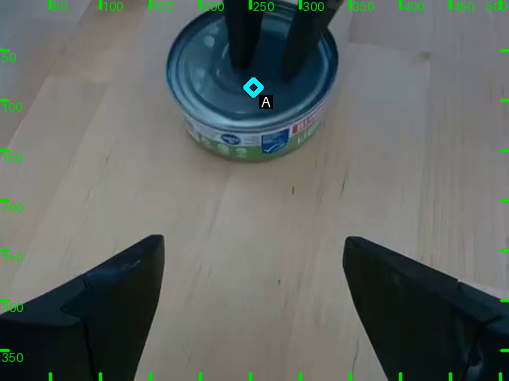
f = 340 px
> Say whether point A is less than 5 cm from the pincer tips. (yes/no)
no
